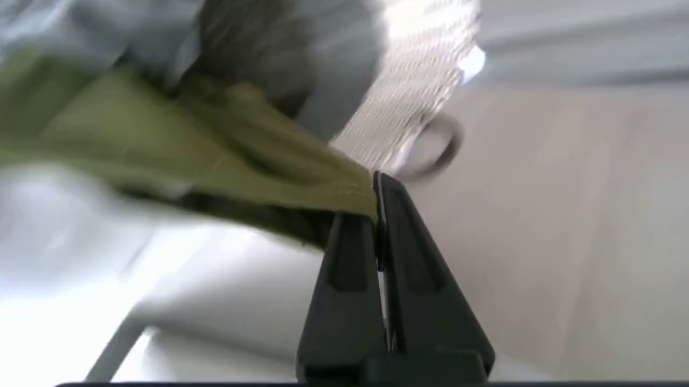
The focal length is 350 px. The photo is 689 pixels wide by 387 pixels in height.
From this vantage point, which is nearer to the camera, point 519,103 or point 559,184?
point 559,184

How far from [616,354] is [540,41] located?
904 millimetres

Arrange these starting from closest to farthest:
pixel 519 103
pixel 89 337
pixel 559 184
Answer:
pixel 89 337 < pixel 559 184 < pixel 519 103

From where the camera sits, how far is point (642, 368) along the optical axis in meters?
0.676

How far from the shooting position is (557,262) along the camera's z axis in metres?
0.830

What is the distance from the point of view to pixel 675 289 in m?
0.704

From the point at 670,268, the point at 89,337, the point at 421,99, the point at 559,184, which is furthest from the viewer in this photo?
the point at 559,184

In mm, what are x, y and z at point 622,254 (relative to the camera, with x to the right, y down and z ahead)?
(637, 136, 773)

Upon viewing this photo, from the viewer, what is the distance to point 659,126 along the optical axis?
2.788ft

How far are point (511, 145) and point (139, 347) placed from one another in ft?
3.414

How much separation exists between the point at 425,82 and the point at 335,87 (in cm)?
18.5

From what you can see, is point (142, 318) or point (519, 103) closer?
point (142, 318)

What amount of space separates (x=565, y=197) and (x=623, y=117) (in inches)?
10.62

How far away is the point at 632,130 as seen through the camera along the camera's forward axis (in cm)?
87.5

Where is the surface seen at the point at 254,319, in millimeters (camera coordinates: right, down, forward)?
(-219, 316, 869)

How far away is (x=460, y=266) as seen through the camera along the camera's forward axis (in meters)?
0.938

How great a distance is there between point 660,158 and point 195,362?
3.733 ft

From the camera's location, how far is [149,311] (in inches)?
26.68

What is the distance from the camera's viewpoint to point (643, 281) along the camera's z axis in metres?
0.735

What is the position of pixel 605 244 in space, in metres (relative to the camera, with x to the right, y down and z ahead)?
(0.616, 0.118, 0.797)

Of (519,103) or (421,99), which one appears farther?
(519,103)

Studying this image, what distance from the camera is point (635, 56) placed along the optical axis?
0.996 meters

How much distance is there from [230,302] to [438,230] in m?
0.597
